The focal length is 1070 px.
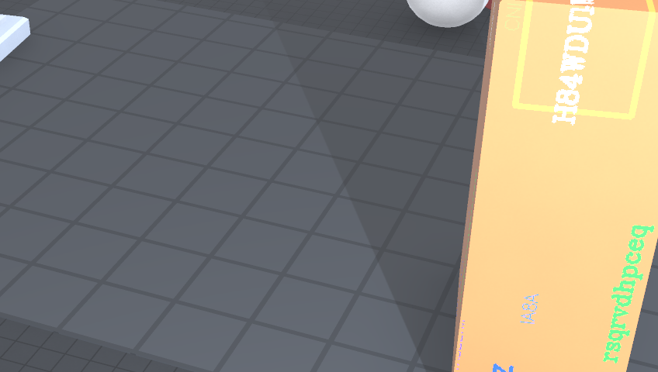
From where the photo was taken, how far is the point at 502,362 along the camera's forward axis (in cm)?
37.2

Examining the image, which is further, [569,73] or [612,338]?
[612,338]

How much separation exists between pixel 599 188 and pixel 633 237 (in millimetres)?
21

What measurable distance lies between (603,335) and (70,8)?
460mm

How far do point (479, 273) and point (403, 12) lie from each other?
389mm

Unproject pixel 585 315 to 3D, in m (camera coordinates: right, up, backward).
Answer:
(0.085, -0.043, -0.357)

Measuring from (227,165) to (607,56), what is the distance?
26.6cm

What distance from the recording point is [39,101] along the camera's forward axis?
59.0cm

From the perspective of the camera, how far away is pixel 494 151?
330mm

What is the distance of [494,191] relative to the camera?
0.34 meters

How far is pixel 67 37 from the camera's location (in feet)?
2.17

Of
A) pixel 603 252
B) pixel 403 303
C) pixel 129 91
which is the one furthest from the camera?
pixel 129 91

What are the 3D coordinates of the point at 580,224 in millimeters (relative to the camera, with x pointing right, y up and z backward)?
(79, -12, -338)

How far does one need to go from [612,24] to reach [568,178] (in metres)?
0.05

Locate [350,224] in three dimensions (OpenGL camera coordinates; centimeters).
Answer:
(1.0, -1.8, -49.7)

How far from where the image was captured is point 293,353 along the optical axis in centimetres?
41.9

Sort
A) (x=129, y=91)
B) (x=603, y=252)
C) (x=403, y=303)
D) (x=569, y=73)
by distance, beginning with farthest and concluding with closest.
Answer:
(x=129, y=91) > (x=403, y=303) > (x=603, y=252) > (x=569, y=73)

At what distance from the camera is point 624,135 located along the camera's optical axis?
0.32 metres

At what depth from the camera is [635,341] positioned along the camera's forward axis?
432mm

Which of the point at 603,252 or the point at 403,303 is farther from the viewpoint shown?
the point at 403,303

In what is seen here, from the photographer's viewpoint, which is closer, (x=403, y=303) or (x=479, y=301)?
(x=479, y=301)

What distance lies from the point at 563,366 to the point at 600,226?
5.9 cm

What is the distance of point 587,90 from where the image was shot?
314 mm
